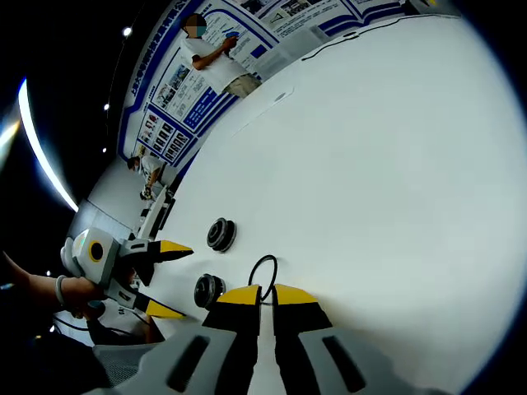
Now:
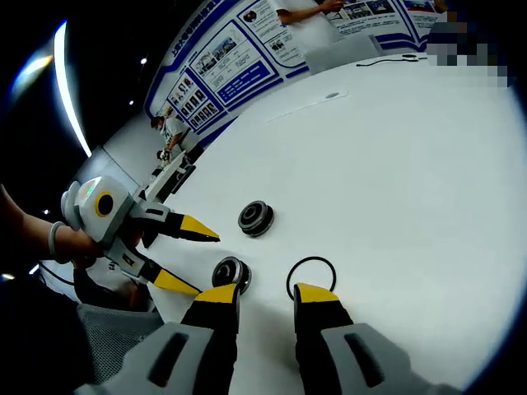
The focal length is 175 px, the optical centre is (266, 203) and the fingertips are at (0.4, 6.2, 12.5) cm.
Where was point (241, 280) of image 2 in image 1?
[215, 293]
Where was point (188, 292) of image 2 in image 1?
[175, 316]
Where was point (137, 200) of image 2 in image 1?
[122, 241]
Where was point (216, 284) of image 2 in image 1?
[197, 301]
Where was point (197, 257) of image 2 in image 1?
[182, 279]
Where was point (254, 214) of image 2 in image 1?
[217, 231]
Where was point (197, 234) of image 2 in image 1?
[174, 252]
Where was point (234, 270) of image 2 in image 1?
[207, 285]
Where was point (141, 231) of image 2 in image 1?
[131, 268]
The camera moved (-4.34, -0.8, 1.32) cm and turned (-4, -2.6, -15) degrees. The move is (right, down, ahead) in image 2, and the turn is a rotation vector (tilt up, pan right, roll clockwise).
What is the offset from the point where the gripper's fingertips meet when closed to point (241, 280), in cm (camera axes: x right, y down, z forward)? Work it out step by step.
Match in image 1: (215, 293)
Lens distortion: too large to triangulate
Depth by eye ≈ 15.3 cm
Right of the camera ≈ -2.4 cm
Down from the camera ≈ 7.3 cm
From the fingertips = (right, down, depth) − fingertips = (-2.4, 7.3, 15.3) − (0.4, 6.2, 12.5) = (-2.8, 1.1, 2.8) cm
Between the fingers? no
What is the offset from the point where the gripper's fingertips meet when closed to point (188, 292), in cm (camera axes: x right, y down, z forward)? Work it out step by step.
Match in image 1: (175, 316)
Lens distortion: too large to triangulate
Depth by eye ≈ 14.2 cm
Right of the camera ≈ -7.7 cm
Down from the camera ≈ 8.6 cm
From the fingertips = (right, down, depth) − fingertips = (-7.7, 8.6, 14.2) − (0.4, 6.2, 12.5) = (-8.1, 2.4, 1.7) cm
Between the fingers? no
